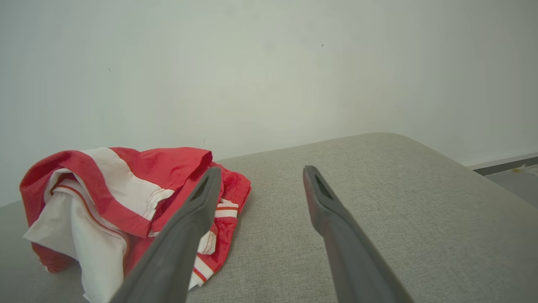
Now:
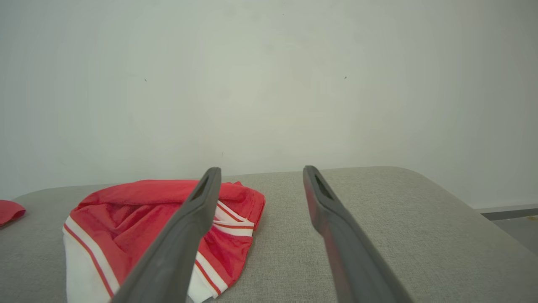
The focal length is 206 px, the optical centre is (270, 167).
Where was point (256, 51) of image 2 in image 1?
[224, 24]
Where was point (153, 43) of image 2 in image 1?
[110, 27]
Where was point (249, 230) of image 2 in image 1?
[234, 211]
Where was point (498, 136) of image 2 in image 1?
[481, 92]
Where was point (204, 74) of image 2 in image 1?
[171, 56]
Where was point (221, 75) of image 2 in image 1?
[190, 55]
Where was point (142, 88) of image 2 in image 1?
[107, 79]
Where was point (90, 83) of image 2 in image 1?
[50, 80]
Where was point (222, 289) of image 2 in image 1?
[207, 276]
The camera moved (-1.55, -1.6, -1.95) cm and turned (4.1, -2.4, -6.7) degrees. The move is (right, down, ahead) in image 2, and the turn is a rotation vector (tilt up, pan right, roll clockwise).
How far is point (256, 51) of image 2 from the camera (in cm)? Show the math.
Match in image 1: (224, 24)
Lens distortion: small
Corrected for the turn = (224, 24) rotated by (-4.1, 2.4, 6.7) degrees = (250, 42)
Shift in y = 42 − 51 = -9 px, too small to triangulate
Depth by eye ≈ 55.7 cm
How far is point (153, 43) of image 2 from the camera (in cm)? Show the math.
Match in image 1: (110, 27)
Lens distortion: too large to triangulate
Depth by eye ≈ 55.7 cm
